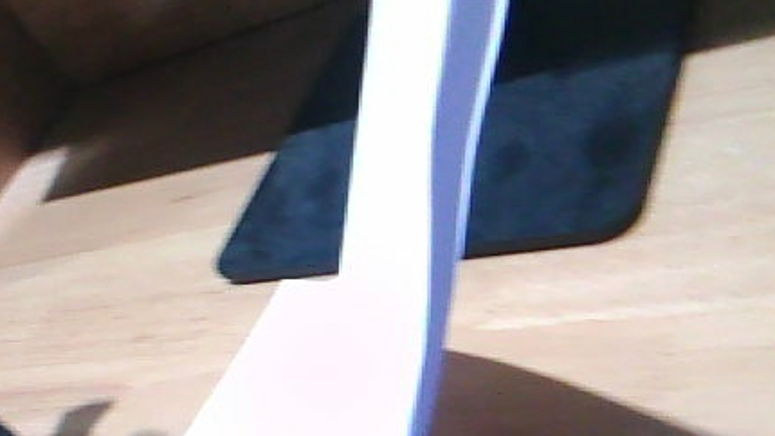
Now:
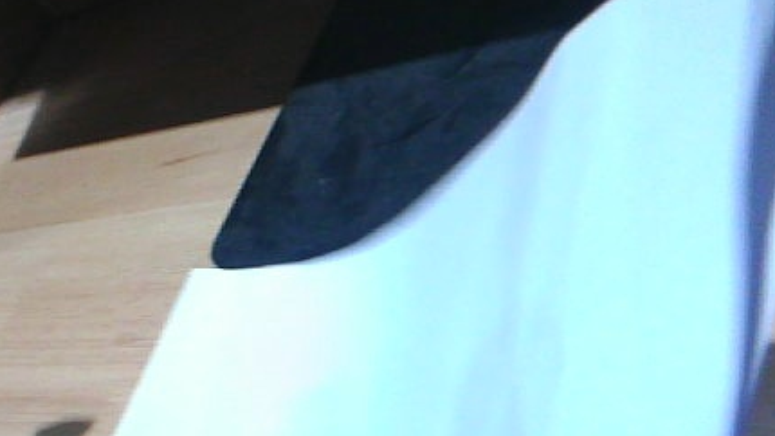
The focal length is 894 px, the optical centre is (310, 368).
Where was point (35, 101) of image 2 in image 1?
[59, 155]
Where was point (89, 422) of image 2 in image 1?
[108, 403]
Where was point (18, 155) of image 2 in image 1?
[44, 199]
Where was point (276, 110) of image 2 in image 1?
[272, 155]
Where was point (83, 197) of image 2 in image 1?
[102, 230]
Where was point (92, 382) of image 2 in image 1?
[112, 372]
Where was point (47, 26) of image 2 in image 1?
[69, 93]
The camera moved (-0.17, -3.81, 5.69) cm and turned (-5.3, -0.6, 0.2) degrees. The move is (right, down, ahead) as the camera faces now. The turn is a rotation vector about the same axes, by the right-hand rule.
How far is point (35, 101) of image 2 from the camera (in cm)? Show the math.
In image 1: (59, 155)
Lens distortion: small
Without the rotation = (59, 155) rotated by (5.3, 0.6, -0.2) degrees = (62, 67)
Disparity in y = 67 - 101 = -34 px
Pixels from centre = 67 - 368 = -301 px
Depth = (focal length * move down - pixels from centre * move ahead) / disparity = (894 * (-3.81) - (-301) * 5.69) / (-34) = (-3406.14 - (-1712.69)) / (-34) = -1693.45 / (-34) = 49.8 cm
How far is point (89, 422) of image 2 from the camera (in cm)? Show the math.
In image 1: (108, 403)
Lens distortion: small
Without the rotation = (108, 403) rotated by (5.3, 0.6, -0.2) degrees = (118, 321)
Disparity in y = 321 - 422 = -101 px
Pixels from centre = 321 - 368 = -47 px
Depth = (focal length * move down - pixels from centre * move ahead) / disparity = (894 * (-3.81) - (-47) * 5.69) / (-101) = (-3406.14 - (-267.43)) / (-101) = -3138.71 / (-101) = 31.1 cm
